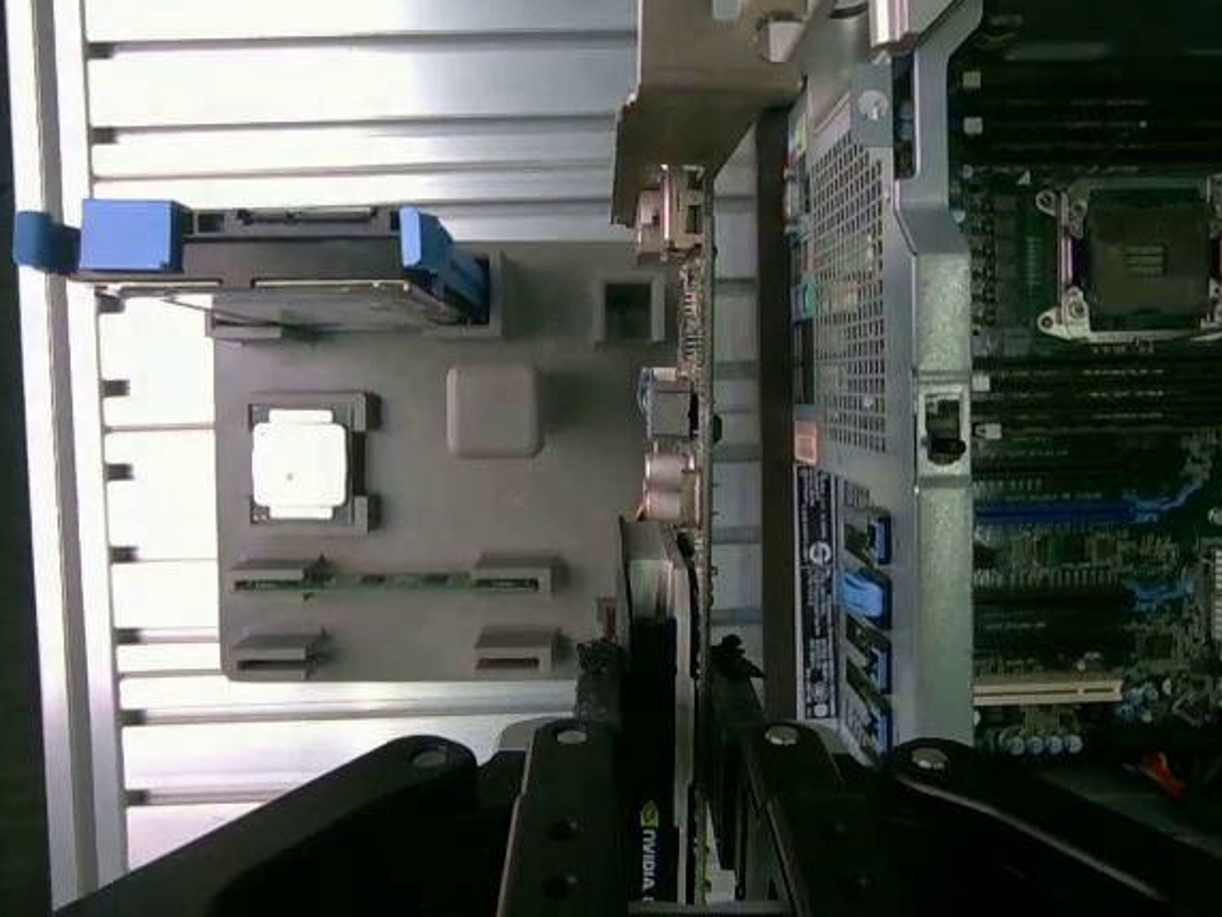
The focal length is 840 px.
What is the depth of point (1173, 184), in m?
0.384
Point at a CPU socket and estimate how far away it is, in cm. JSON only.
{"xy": [1146, 244], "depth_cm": 38.5}
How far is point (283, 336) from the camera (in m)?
0.364
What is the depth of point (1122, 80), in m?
0.382
